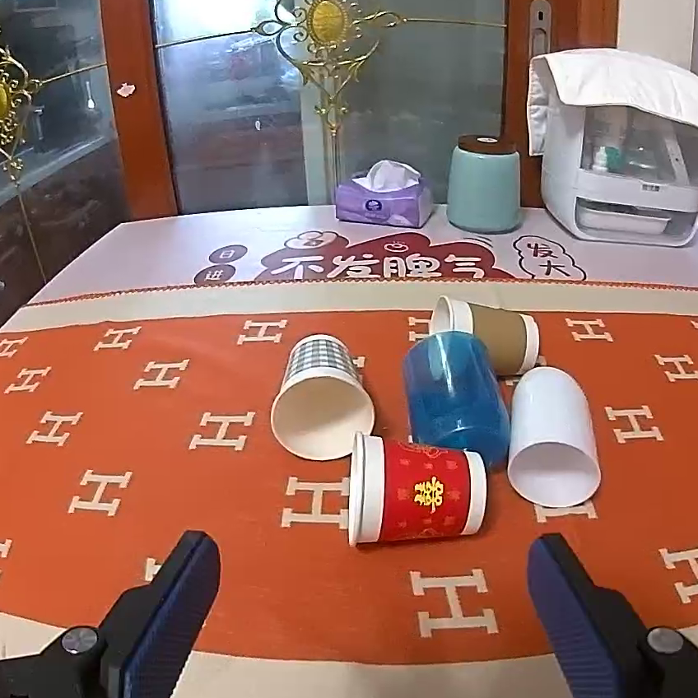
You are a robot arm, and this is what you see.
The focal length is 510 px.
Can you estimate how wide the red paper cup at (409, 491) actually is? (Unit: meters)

0.058 meters

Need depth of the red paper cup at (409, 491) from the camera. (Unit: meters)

0.287 meters

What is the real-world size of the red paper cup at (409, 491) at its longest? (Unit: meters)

0.081 meters

